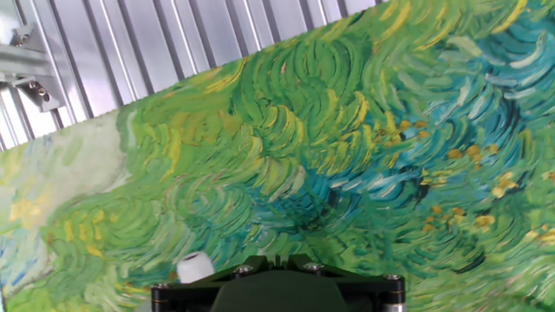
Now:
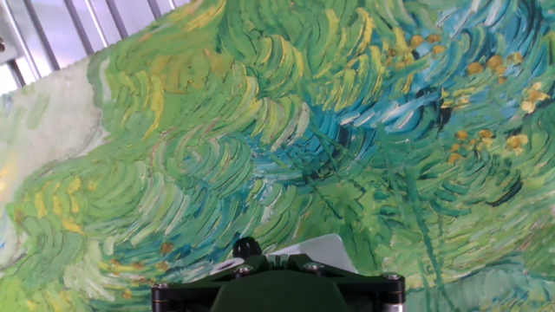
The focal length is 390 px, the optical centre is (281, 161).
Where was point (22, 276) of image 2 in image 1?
[49, 288]
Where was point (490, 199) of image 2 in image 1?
[455, 267]
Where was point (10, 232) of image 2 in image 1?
[42, 251]
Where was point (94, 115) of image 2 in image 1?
[120, 158]
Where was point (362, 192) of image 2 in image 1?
[344, 248]
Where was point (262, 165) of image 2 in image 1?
[260, 212]
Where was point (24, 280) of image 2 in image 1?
[51, 292]
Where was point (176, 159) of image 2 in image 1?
[186, 200]
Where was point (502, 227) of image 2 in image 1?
[463, 291]
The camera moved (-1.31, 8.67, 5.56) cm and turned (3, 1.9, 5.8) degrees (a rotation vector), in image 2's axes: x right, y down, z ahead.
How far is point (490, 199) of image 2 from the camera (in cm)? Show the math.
Same point in image 1: (455, 267)
Lens distortion: small
Without the rotation = (455, 267) rotated by (-3, -1.9, -5.8) degrees = (453, 270)
Disparity in y = 270 - 199 = 71 px
Pixels from centre = 270 - 161 = 109 px
Depth = (focal length * move down - pixels from centre * move ahead) / disparity = (390 * 8.67 - 109 * 5.56) / 71 = (3381.3 - 606.04) / 71 = 2775.26 / 71 = 39.1 cm
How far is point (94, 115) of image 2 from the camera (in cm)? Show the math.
Same point in image 1: (120, 158)
Lens distortion: small
Without the rotation = (120, 158) rotated by (-3, -1.9, -5.8) degrees = (106, 196)
Disparity in y = 196 - 115 = 81 px
Pixels from centre = 196 - 161 = 35 px
Depth = (focal length * move down - pixels from centre * move ahead) / disparity = (390 * 8.67 - 35 * 5.56) / 81 = (3381.3 - 194.6) / 81 = 3186.7 / 81 = 39.3 cm
